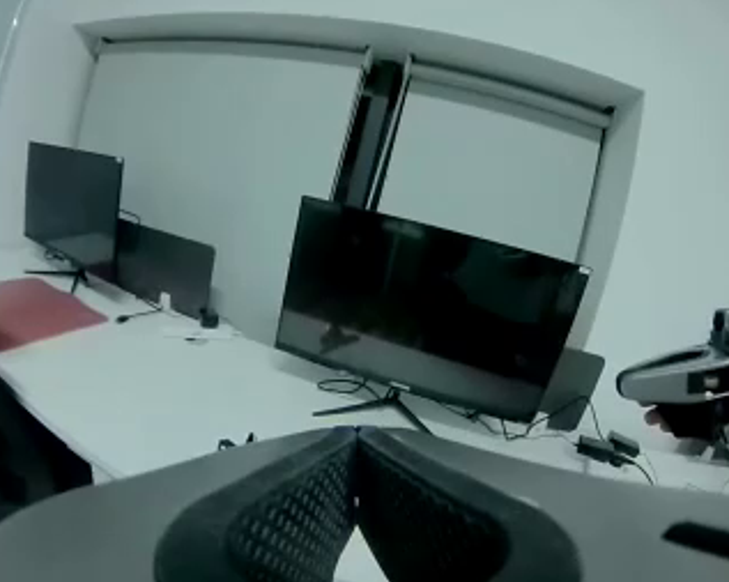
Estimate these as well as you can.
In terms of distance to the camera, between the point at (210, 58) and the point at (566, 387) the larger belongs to the point at (210, 58).
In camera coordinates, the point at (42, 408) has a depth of 48.4 centimetres.
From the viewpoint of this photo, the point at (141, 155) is 119.9 centimetres away.
